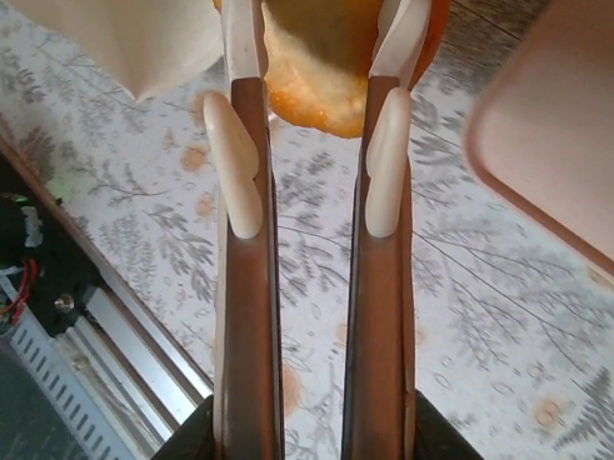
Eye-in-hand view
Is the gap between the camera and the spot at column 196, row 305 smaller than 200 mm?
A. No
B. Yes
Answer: A
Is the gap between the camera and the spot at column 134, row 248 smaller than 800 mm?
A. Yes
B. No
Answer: A
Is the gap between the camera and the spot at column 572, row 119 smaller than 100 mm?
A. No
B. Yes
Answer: A
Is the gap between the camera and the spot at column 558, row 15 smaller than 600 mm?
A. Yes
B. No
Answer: A
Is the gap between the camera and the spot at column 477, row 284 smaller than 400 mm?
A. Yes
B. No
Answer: A
